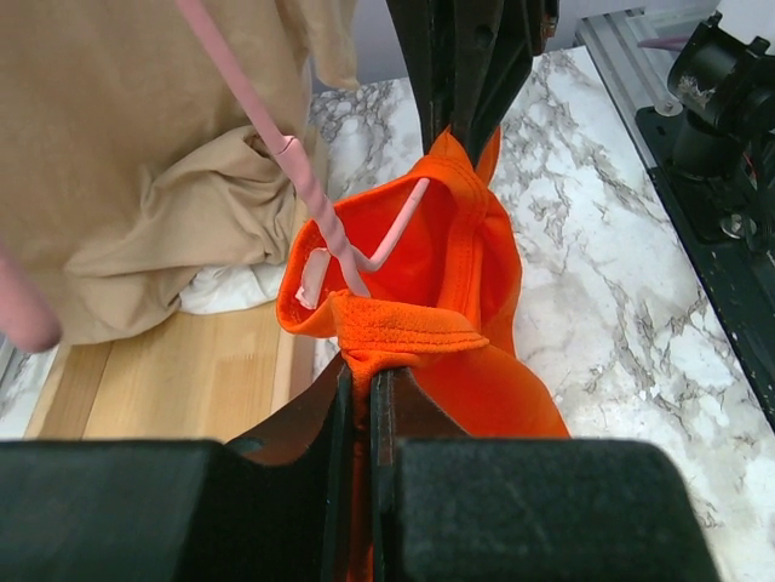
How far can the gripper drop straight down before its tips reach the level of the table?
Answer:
10.4 inches
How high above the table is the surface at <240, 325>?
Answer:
0.0 inches
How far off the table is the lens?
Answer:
15.7 inches
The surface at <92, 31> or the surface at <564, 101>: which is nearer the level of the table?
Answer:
The surface at <564, 101>
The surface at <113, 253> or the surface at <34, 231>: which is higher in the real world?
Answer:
The surface at <34, 231>
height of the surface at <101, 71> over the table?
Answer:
8.3 inches
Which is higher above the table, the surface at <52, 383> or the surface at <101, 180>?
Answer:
The surface at <101, 180>
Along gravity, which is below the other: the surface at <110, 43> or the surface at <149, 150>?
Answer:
The surface at <149, 150>
